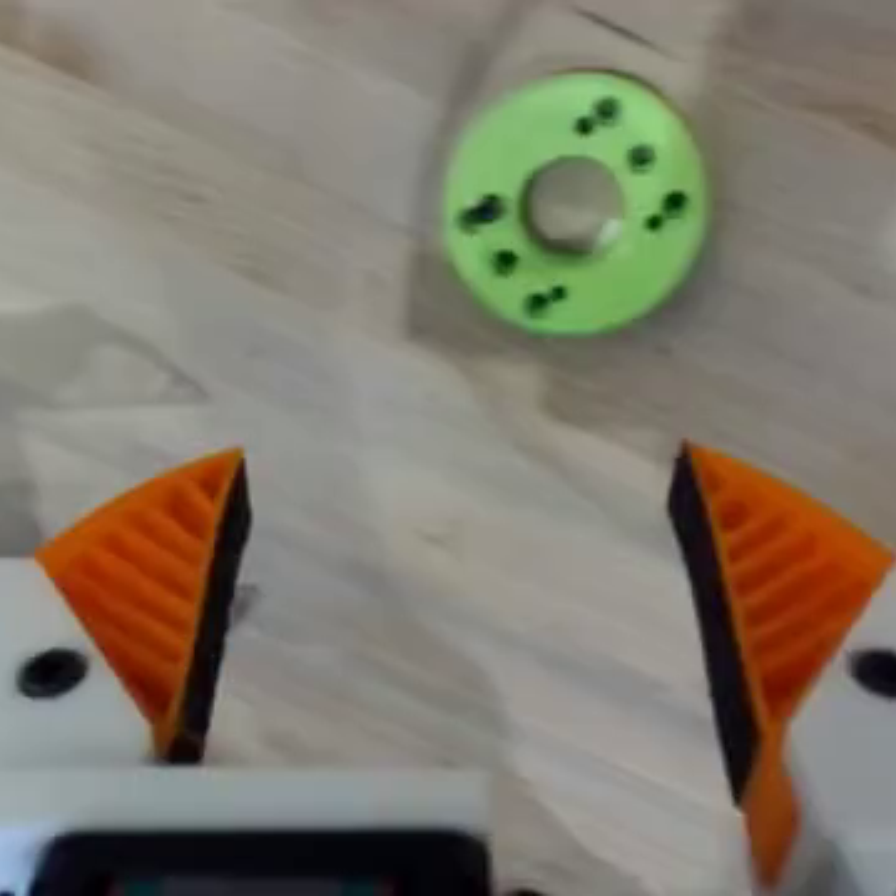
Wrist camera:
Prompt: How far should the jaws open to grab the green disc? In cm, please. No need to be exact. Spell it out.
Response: nine centimetres

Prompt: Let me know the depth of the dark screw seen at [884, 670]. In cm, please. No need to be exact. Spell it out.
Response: twelve centimetres

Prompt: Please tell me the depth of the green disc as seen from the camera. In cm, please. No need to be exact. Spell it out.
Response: thirty centimetres

